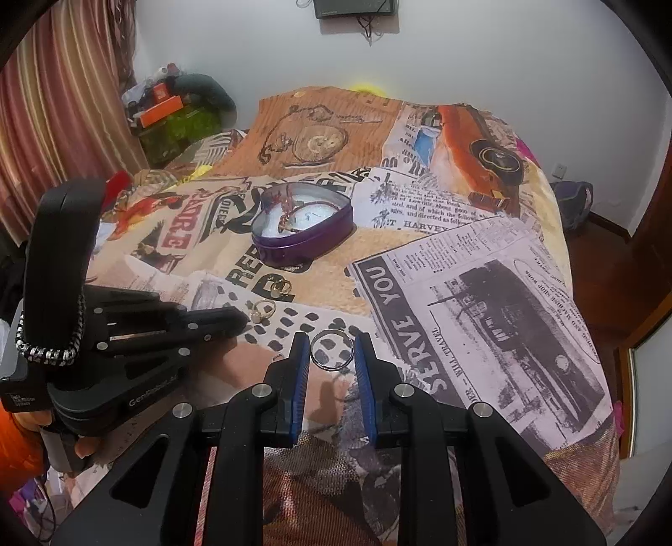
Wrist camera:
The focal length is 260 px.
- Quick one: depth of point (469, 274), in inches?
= 8.1
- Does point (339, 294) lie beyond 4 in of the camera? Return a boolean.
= True
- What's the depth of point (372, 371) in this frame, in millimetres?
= 86
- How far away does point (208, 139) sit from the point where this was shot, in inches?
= 39.5
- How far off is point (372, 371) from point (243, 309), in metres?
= 0.145
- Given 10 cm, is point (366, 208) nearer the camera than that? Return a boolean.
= False
